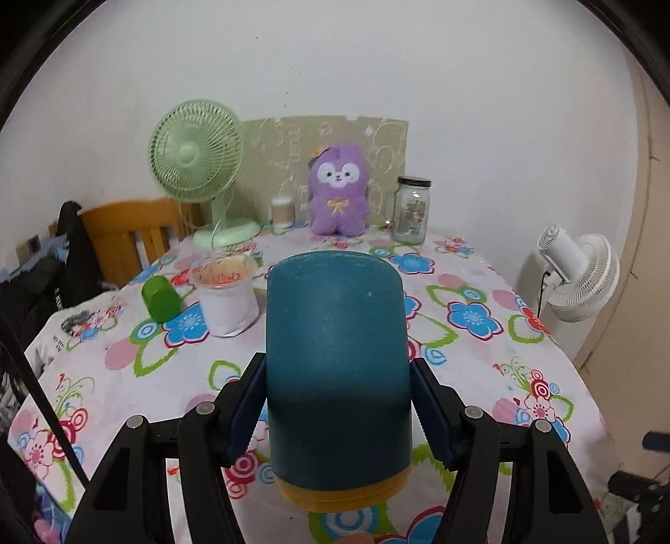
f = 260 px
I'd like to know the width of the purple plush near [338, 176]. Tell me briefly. It measures about 128 millimeters.
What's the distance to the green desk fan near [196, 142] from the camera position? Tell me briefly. It's 365 millimeters away.
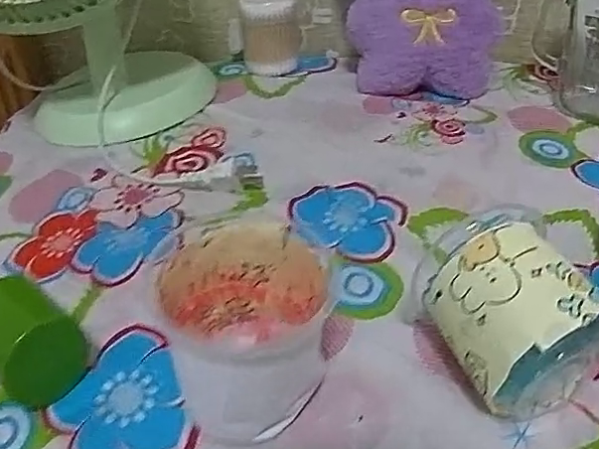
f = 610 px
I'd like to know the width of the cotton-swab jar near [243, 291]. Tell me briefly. It measures about 60 millimeters.
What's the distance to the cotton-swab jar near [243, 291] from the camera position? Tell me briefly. It's 248 millimeters away.
